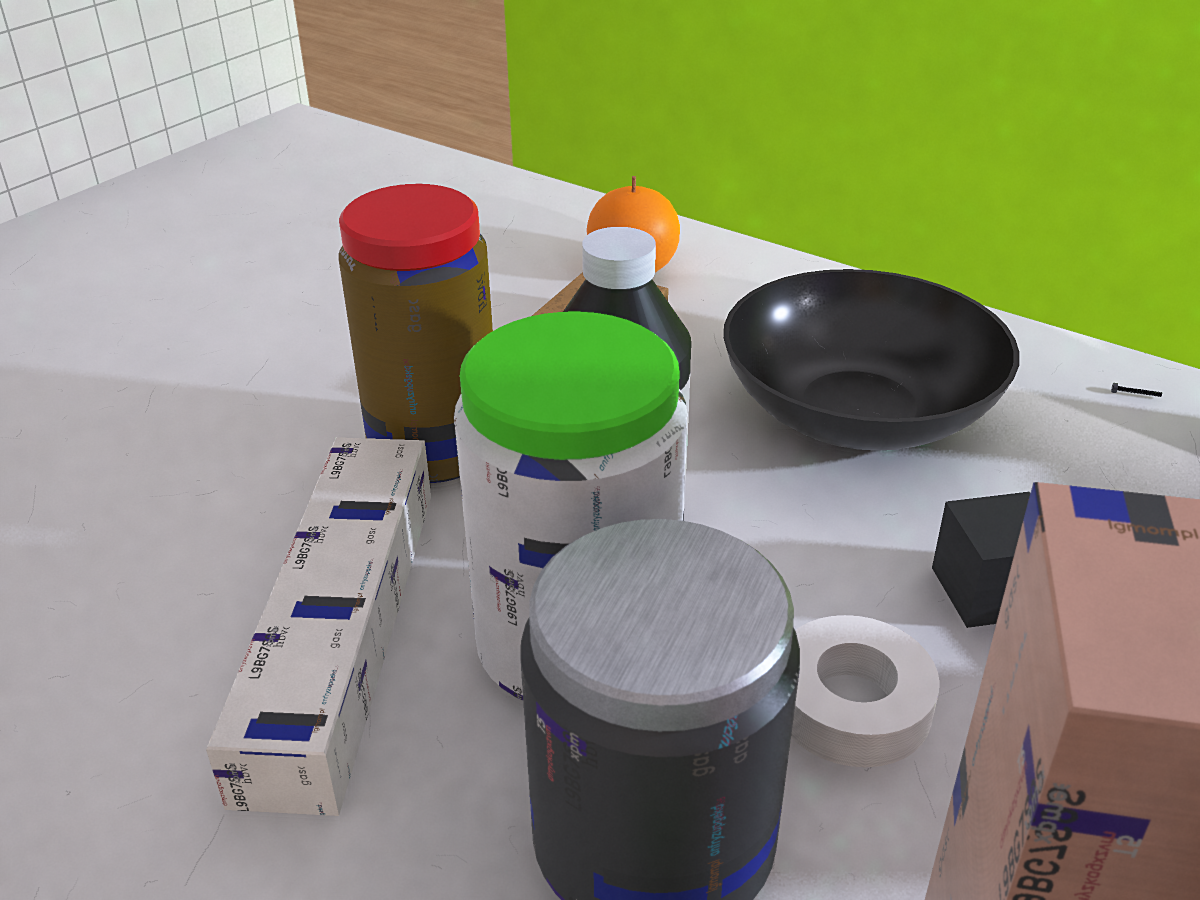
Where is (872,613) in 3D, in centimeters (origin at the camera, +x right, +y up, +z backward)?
(12.1, -7.2, -53.6)

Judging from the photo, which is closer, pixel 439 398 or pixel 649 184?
pixel 439 398

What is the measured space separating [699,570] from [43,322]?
0.535 meters

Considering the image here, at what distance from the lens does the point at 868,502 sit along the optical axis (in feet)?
1.965

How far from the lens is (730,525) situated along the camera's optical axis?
58.6 centimetres

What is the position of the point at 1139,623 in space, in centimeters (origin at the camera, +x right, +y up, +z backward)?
(11.3, -3.6, -25.4)

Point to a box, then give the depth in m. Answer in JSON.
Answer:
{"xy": [323, 634], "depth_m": 0.478}

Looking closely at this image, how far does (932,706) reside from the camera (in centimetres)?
46.8

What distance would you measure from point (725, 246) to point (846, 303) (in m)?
0.142

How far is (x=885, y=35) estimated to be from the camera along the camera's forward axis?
3.363 ft

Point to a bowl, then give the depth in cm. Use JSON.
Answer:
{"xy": [869, 357], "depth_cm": 69.5}

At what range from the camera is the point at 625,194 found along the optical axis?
759 millimetres

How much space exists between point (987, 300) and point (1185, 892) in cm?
89.0

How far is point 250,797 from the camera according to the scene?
0.449 meters

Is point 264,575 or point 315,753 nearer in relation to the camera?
point 315,753

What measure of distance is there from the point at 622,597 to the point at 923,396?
1.137 ft

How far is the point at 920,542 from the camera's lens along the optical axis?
0.574 metres

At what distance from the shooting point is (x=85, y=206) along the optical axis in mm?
879

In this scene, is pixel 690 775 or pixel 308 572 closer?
pixel 690 775
